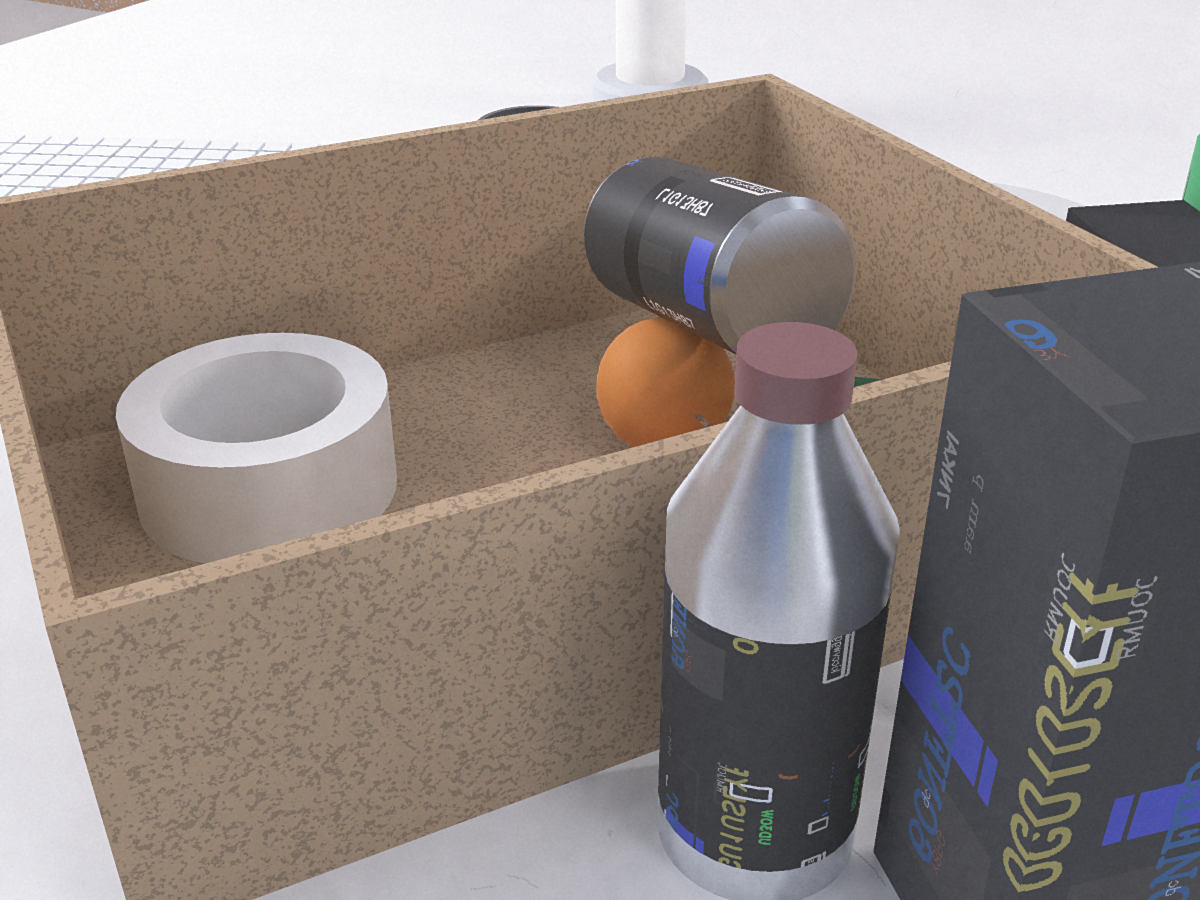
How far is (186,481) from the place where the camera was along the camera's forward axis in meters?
0.52

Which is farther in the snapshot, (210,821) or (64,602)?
(210,821)

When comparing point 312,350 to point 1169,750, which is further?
point 312,350

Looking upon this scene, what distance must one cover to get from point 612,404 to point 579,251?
0.464ft

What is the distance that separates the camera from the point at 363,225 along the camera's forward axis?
2.072ft

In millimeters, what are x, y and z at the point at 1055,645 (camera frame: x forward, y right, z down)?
(296, 101, 43)

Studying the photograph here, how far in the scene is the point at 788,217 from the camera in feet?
1.64

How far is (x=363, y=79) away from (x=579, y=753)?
78.5cm

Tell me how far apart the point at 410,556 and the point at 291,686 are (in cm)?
5.0

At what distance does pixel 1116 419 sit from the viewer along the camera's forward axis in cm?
26.4

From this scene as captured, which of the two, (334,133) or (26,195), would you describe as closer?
(26,195)

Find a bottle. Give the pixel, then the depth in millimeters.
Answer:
[773, 628], 344 millimeters

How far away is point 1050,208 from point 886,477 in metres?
0.44

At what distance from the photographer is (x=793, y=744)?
14.40 inches

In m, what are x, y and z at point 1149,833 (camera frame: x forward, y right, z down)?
(0.331, 0.136, 0.095)

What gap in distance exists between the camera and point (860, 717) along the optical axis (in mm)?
374

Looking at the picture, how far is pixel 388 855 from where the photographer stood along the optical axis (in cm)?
41.8

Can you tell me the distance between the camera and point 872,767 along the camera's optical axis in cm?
44.9
